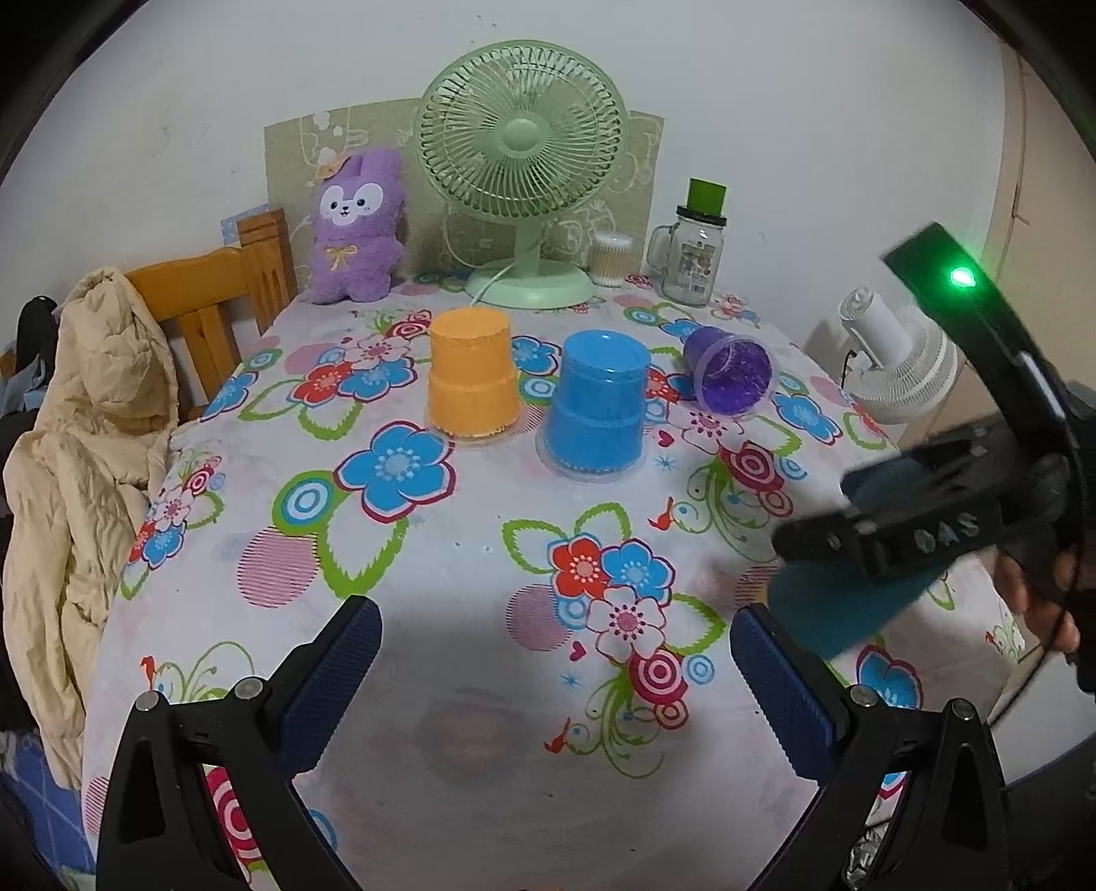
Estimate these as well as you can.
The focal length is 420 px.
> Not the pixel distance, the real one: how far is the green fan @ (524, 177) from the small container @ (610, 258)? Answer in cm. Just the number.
23.0
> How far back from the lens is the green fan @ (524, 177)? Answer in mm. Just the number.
339
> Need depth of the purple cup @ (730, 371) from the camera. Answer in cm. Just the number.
35.5
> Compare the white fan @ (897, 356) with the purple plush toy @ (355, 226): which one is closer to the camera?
purple plush toy
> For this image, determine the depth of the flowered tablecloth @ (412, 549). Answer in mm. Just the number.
224
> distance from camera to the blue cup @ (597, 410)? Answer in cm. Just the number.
24.1
